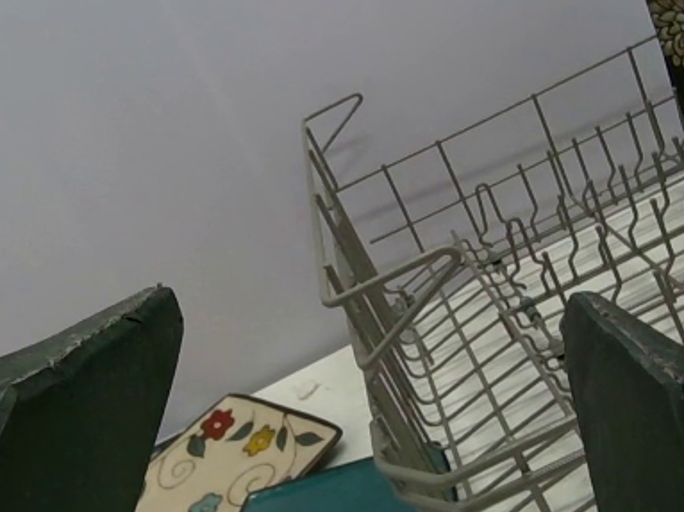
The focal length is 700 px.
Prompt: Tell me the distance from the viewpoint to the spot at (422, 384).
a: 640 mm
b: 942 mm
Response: a

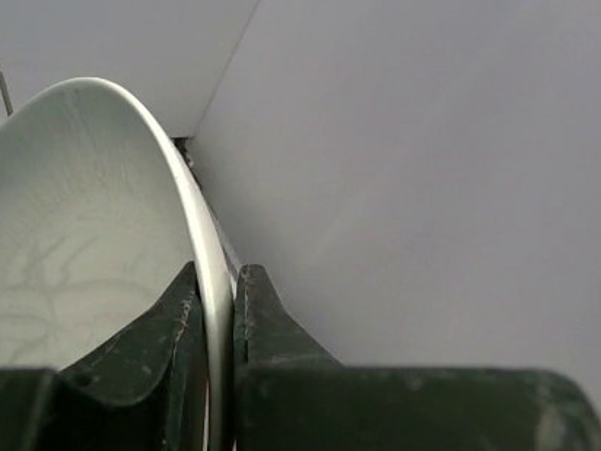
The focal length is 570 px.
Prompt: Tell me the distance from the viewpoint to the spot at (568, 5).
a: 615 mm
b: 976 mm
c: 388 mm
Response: c

